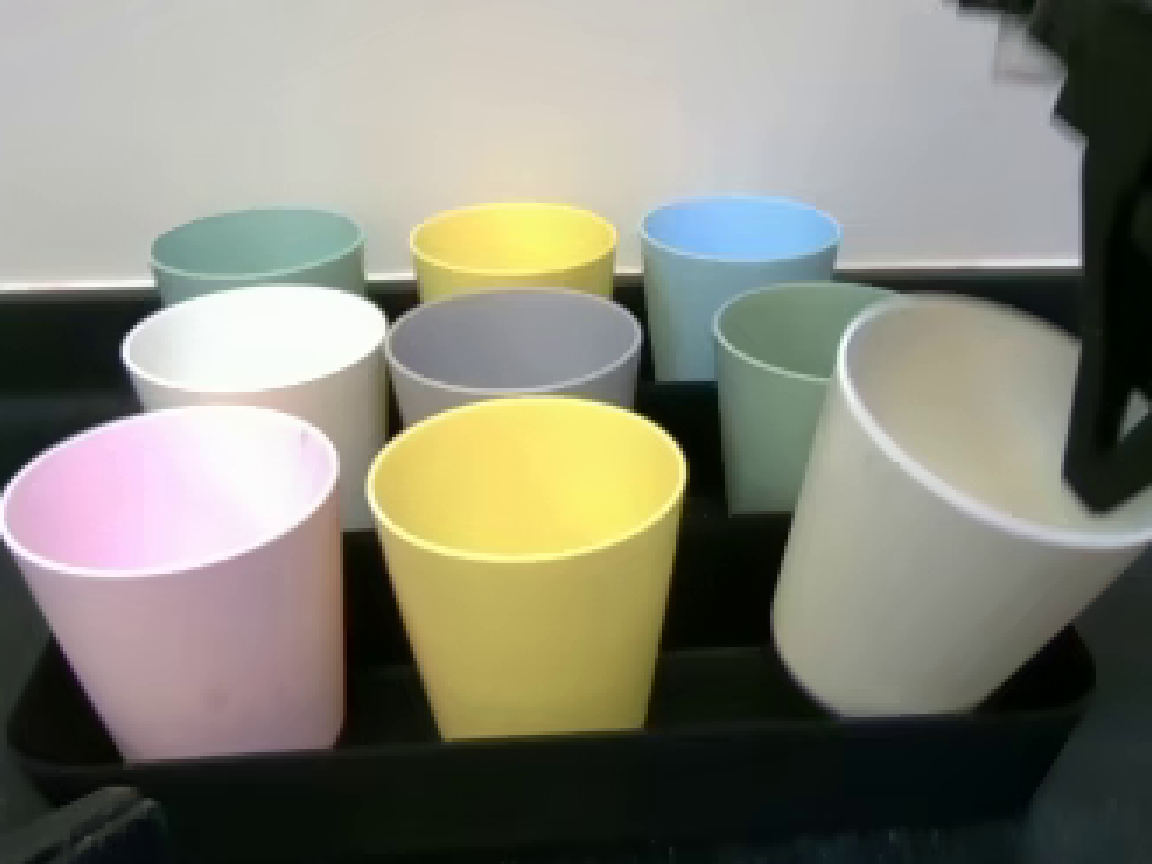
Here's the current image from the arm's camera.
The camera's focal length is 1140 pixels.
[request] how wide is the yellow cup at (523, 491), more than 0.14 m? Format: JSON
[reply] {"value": false}
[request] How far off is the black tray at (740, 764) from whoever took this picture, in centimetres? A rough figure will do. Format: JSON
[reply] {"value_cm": 27}
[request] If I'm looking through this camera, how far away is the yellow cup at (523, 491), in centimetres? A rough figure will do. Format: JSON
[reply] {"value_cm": 29}
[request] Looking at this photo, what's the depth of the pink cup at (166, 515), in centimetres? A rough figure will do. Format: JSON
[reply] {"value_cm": 29}
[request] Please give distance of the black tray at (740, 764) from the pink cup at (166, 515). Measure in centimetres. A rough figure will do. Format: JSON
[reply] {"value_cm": 16}
